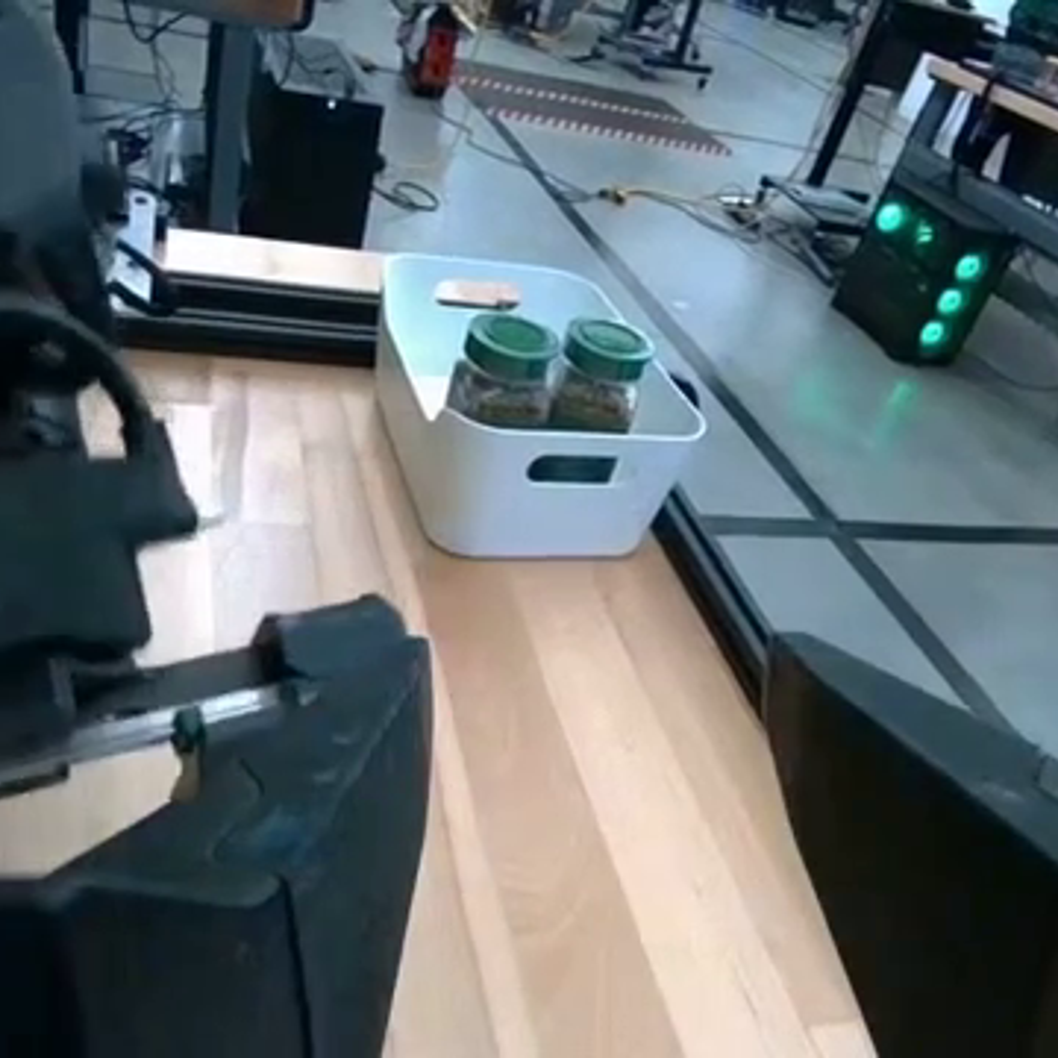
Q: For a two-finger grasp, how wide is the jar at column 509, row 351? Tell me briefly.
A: The breadth of the jar at column 509, row 351 is about 0.044 meters.
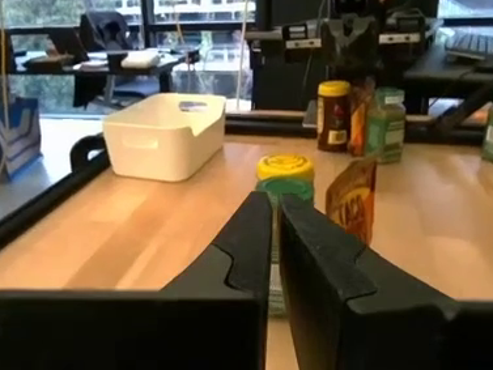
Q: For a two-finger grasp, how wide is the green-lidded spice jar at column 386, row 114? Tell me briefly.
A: The breadth of the green-lidded spice jar at column 386, row 114 is about 0.051 meters.
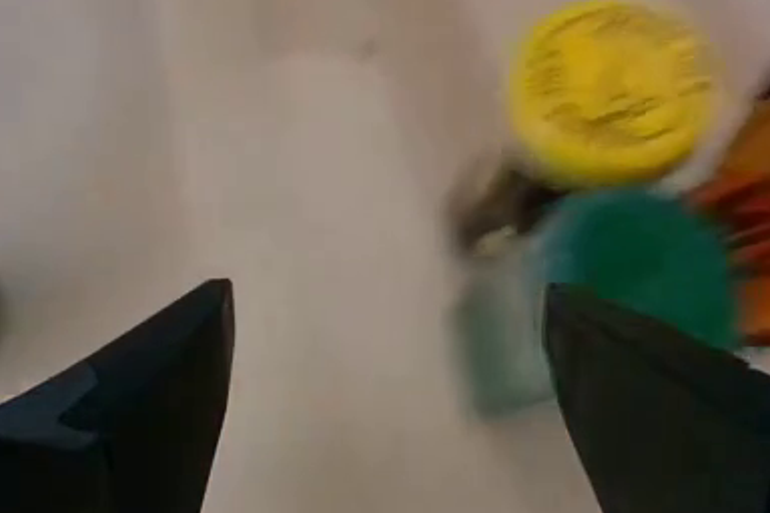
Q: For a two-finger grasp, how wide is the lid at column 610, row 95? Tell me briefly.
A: The breadth of the lid at column 610, row 95 is about 0.046 meters.
